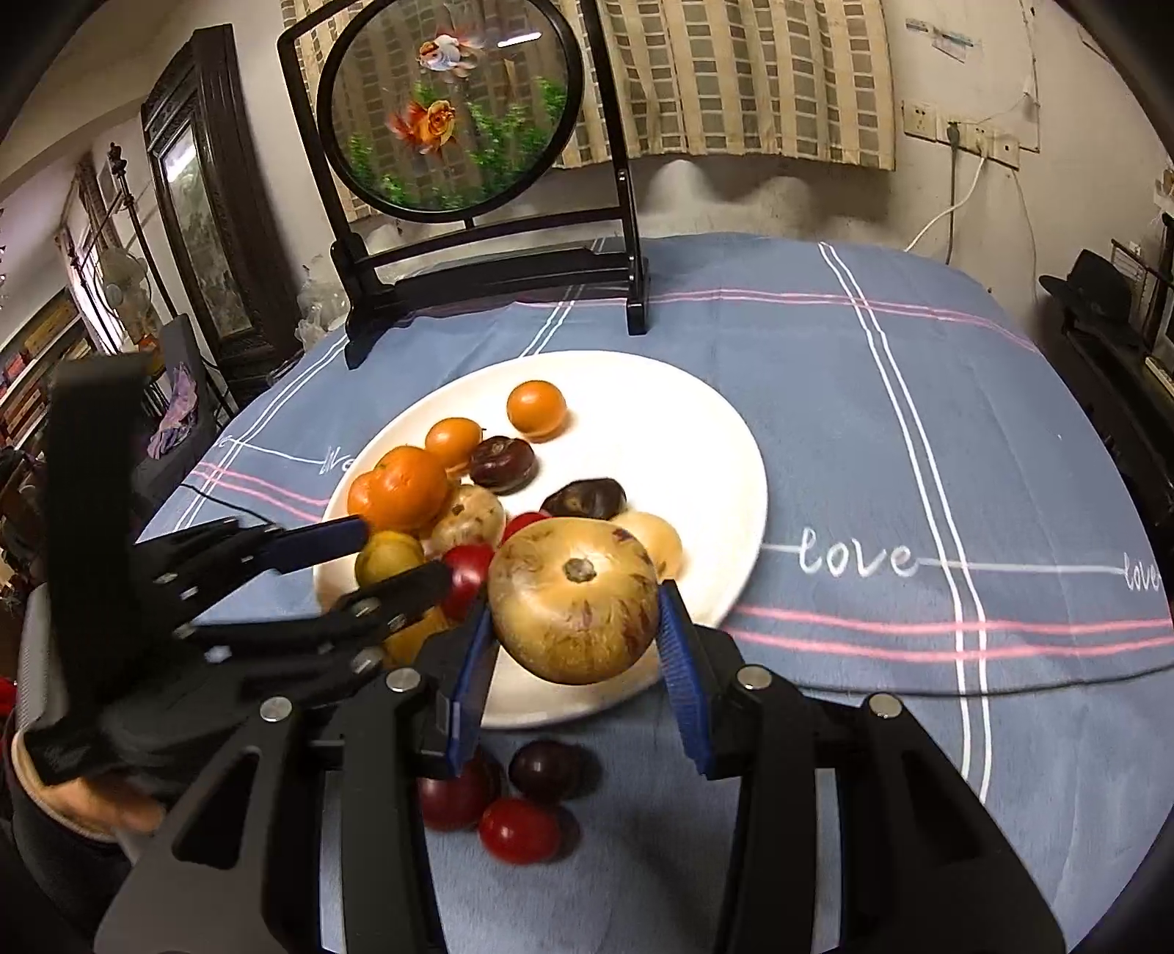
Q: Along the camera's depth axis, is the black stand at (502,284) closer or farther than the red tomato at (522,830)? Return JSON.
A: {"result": "farther"}
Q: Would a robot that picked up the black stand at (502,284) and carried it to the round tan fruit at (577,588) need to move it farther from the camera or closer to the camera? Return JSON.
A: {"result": "closer"}
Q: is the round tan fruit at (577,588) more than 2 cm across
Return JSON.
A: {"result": true}
